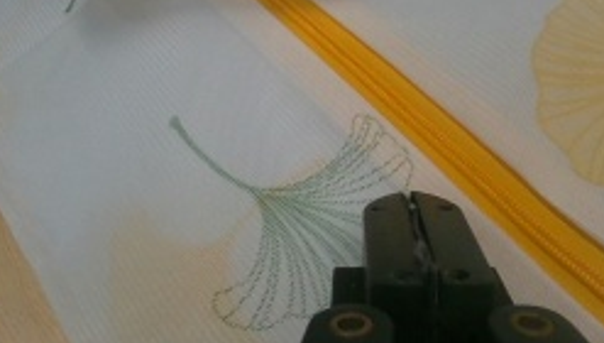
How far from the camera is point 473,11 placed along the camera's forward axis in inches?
5.16

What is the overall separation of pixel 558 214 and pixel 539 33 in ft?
0.151

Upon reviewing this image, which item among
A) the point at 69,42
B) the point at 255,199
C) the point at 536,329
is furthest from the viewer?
the point at 69,42

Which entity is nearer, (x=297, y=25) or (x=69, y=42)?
(x=297, y=25)

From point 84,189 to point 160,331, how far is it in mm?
45

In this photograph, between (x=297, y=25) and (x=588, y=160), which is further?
(x=297, y=25)

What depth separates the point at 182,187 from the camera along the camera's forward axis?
5.25 inches

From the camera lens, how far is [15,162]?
154mm

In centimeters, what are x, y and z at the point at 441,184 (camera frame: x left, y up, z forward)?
(-3.0, -0.3, 11.3)

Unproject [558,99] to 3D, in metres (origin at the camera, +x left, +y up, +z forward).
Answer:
(-0.057, 0.016, 0.113)

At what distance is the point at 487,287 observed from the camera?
0.223 ft

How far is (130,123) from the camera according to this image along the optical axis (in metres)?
0.148

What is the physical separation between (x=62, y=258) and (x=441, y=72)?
10.3 cm

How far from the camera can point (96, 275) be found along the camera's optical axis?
13.1 centimetres

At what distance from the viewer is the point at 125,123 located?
0.486 ft

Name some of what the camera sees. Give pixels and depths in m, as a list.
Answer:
- zipper (458, 160): 0.115 m

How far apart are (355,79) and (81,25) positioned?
89 millimetres

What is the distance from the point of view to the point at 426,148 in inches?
4.66
